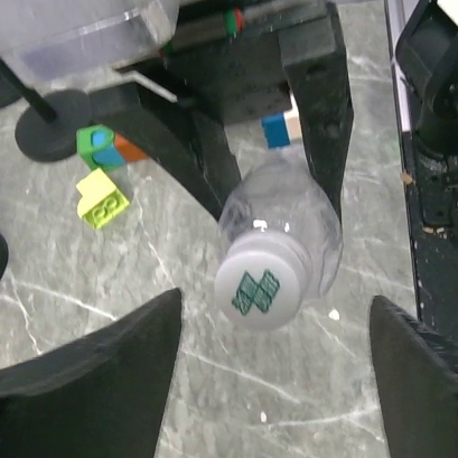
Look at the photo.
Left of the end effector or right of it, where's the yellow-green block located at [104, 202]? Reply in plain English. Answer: Compared with the jaws, the yellow-green block located at [104, 202] is off to the left.
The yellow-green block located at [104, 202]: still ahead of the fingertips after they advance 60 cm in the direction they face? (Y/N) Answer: N
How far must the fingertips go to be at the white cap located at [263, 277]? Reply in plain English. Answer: Measured at the fingertips, my distance to the white cap located at [263, 277] is 0.5 in.
